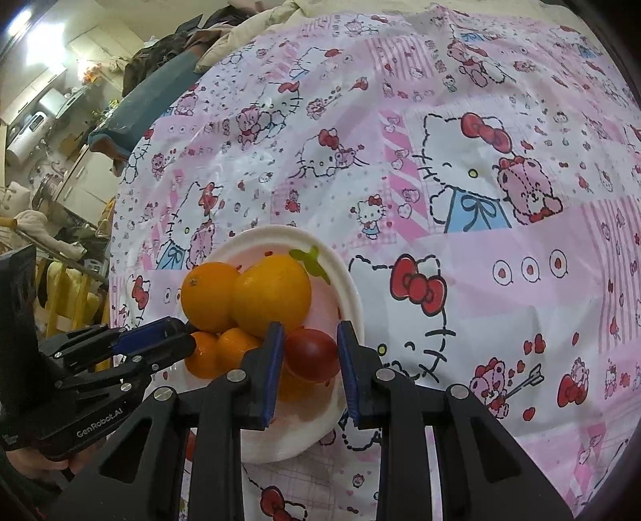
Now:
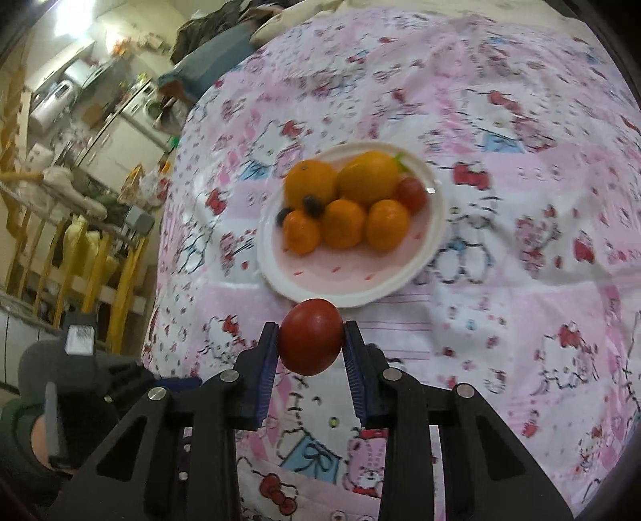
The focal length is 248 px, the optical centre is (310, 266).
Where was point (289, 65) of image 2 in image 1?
[224, 100]
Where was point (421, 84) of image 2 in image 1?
[365, 113]
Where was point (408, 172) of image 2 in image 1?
[324, 276]
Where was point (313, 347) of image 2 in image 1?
moved
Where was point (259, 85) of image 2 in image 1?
[189, 131]
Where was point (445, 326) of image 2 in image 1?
[348, 492]
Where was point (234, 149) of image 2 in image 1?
[157, 223]
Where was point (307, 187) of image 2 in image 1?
[198, 307]
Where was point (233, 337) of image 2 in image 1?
hidden
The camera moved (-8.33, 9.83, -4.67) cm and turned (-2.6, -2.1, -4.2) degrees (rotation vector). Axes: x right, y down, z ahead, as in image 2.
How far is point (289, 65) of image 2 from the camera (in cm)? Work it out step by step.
In image 1: (224, 100)
Lens distortion: too large to triangulate
Depth ≈ 41.9 cm
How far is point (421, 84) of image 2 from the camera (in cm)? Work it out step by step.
In image 1: (365, 113)
Lens distortion: too large to triangulate
Depth ≈ 26.1 cm
